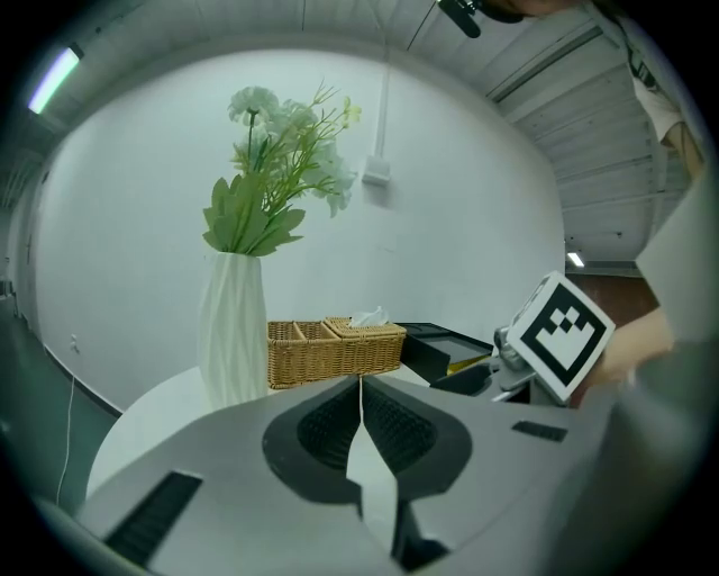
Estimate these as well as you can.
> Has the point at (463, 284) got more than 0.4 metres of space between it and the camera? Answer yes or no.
Yes
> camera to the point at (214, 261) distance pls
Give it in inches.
4.9 inches
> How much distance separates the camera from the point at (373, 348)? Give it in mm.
349 millimetres
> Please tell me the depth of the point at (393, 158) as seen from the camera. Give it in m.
0.552 metres
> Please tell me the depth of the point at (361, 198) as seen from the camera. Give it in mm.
537 millimetres
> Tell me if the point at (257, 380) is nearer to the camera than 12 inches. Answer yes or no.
Yes
